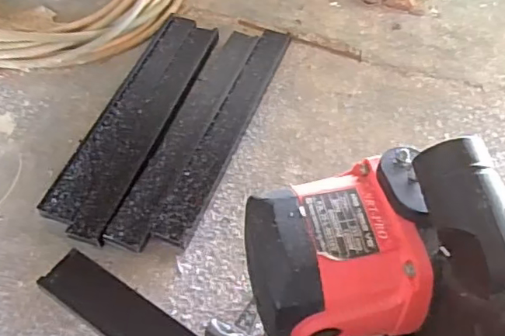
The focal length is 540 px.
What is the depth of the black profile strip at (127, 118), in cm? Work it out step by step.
Edges: (187, 19), (66, 231)
True span ≈ 34.6 cm
Span in the image = √((187 - 66)² + (231 - 19)²) = 244 px
Distance = focal length × true span / span in the image = 540 × 34.6 / 244 = 76.6 cm
